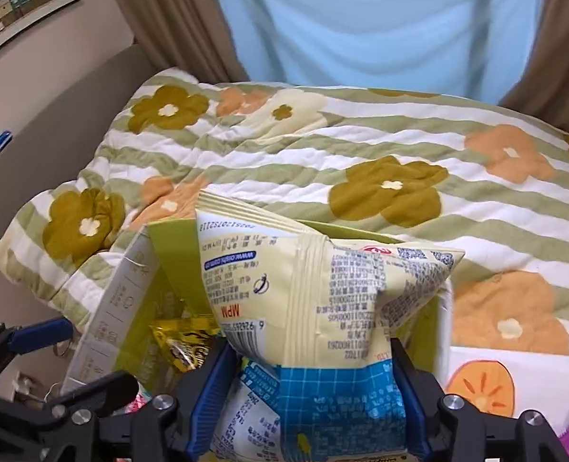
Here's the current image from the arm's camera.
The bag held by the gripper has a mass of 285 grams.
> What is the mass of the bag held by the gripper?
285 grams
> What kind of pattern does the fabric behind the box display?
The fabric displays large flowers over wavy green and white stripes.
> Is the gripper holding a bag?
Yes, it is.
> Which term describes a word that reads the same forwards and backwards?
A palindrome
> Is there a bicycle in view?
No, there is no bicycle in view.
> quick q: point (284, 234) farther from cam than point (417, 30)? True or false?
false
